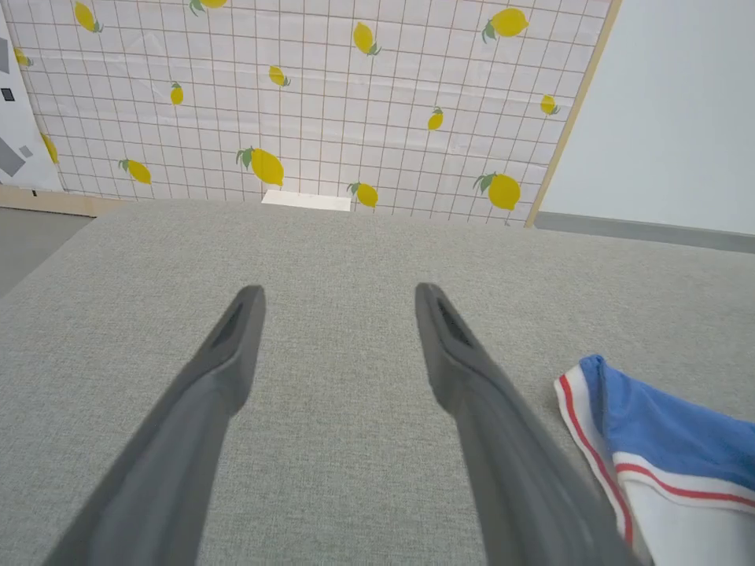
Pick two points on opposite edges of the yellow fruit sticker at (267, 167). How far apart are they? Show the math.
True size ≈ 10.8 cm
Opposite edges: (242, 149), (282, 178)
Size in the image = √((282 - 242)² + (178 - 149)²) = 49 px
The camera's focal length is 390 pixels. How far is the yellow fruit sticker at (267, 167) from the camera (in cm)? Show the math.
Depth = focal length × true size / size in the image = 390 × 10.8 / 49 = 86.0 cm
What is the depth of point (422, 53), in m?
0.716
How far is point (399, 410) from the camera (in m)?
0.234
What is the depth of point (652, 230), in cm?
103.1
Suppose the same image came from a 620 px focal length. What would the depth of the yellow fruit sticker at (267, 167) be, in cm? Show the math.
Depth = focal length × true size / size in the image = 620 × 10.8 / 49 = 136.7 cm
